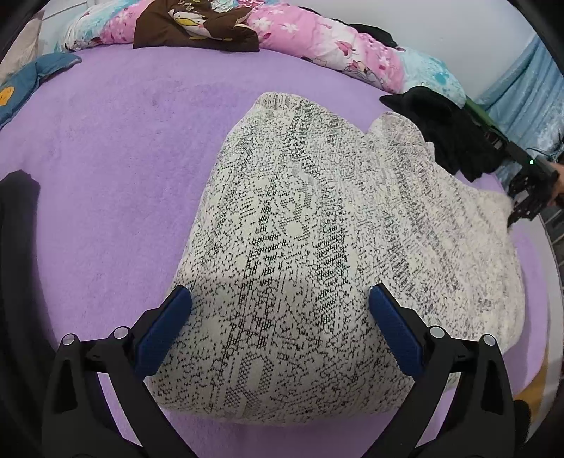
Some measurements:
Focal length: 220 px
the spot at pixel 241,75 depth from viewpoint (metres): 0.375
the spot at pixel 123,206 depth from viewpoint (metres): 0.170
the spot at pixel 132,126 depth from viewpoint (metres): 0.227
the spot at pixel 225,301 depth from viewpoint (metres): 0.121
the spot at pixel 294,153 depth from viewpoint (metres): 0.190
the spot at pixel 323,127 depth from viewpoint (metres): 0.214
